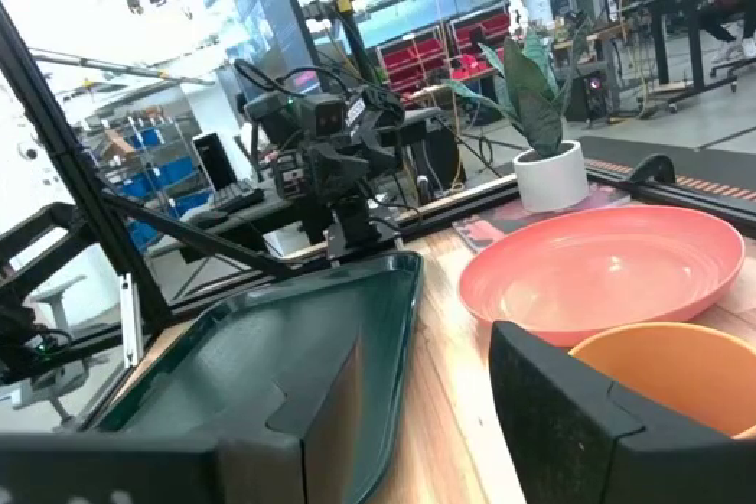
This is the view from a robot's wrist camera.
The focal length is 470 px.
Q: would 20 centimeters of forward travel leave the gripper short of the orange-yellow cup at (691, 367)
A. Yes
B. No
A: B
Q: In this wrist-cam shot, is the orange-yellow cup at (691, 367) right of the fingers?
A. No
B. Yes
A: B
